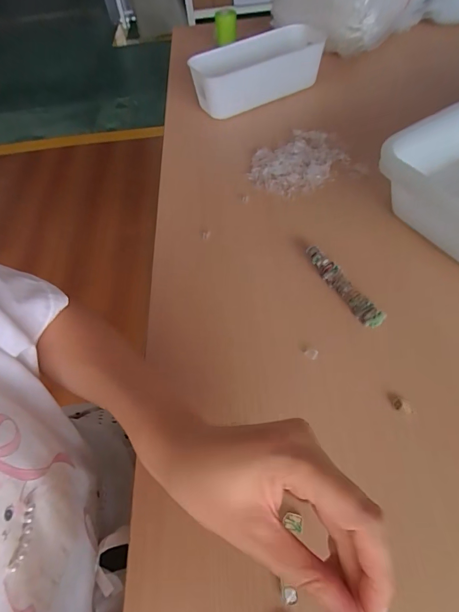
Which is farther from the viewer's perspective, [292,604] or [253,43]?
[253,43]

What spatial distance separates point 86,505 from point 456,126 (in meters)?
0.53

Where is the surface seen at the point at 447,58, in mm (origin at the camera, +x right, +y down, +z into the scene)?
(414, -470, 664)

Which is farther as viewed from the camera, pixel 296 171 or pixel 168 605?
pixel 296 171

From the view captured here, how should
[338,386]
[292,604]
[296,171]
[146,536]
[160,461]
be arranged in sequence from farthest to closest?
[296,171], [338,386], [146,536], [292,604], [160,461]

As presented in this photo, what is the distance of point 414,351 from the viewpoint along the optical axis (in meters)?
0.33

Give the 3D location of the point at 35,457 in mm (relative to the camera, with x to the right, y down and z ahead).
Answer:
(-129, 101, 233)

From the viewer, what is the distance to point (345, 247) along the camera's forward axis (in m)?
0.40

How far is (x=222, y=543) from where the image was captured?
0.828 feet

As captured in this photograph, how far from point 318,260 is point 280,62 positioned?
0.38 meters

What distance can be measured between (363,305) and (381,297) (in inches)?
1.43

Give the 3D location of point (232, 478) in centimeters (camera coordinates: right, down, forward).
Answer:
(0.1, 8.5, 17.2)

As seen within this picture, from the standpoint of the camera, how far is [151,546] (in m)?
0.25

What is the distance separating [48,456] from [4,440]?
0.157 feet

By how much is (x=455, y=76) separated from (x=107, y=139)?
5.471 ft

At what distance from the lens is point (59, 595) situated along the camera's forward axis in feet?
0.75

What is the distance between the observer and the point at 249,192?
0.46m

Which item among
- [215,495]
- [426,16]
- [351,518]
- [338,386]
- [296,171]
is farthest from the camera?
[426,16]

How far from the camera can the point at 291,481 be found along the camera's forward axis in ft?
0.52

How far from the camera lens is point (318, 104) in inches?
24.01

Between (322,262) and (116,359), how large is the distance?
0.23 metres

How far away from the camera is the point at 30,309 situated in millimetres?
280

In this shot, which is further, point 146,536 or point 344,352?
point 344,352
